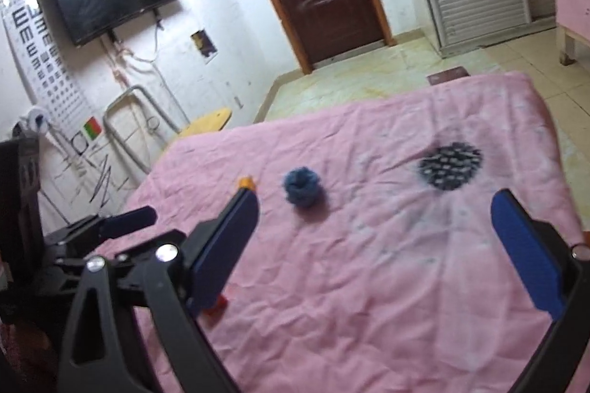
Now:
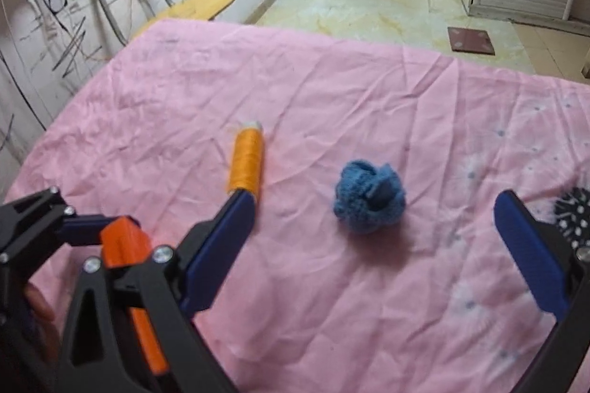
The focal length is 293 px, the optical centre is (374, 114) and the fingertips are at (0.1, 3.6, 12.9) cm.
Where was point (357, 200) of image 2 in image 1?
[290, 186]
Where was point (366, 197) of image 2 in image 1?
[293, 183]
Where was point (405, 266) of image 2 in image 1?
[326, 217]
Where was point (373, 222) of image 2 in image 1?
[302, 196]
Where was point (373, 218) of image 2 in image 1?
[300, 193]
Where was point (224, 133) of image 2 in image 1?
[233, 187]
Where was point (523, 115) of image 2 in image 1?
[401, 119]
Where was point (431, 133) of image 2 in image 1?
[340, 149]
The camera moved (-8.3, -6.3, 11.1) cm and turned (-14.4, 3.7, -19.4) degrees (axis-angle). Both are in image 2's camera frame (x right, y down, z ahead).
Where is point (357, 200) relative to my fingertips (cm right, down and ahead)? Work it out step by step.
In image 1: (290, 186)
Lens distortion: small
With the camera's turn undone = (290, 186) rotated by (14.4, -3.7, 19.4) degrees = (264, 78)
Parallax in y = 78 − 200 = -122 px
Pixels from centre = 78 − 114 = -36 px
Depth = (focal length × move down − pixels from centre × move ahead) / parallax = (293 × (-6.3) − (-36) × 11.1) / (-122) = (-1845.9 − (-399.6)) / (-122) = -1446.3 / (-122) = 11.9 cm
Right of the camera = (x − centre x) × depth / focal length = (357 − 374) × 11.9 / 293 = -0.7 cm
Down from the camera = (y − centre y) × depth / focal length = (200 − 114) × 11.9 / 293 = 3.5 cm
Offset = (right, down, depth) − fingertips = (-0.7, 3.5, 11.9) − (0.1, 3.6, 12.9) = (-0.8, -0.1, -1.0) cm
Would closing now pinch that exact spot? yes
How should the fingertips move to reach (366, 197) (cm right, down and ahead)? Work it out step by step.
In image 1: (293, 183)
Lens distortion: small
With the camera's turn undone = (293, 183) rotated by (14.4, -3.7, 19.4) degrees = (268, 76)
Parallax in y = 76 − 197 = -121 px
Pixels from centre = 76 − 114 = -38 px
Depth = (focal length × move down − pixels from centre × move ahead) / parallax = (293 × (-6.3) − (-38) × 11.1) / (-121) = (-1845.9 − (-421.8)) / (-121) = -1424.1 / (-121) = 11.8 cm
Right of the camera ≈ -0.3 cm
Down from the camera ≈ 3.5 cm
Offset = (right, down, depth) − fingertips = (-0.3, 3.5, 11.8) − (0.1, 3.6, 12.9) = (-0.4, -0.1, -1.1) cm
Would closing now pinch that exact spot? yes
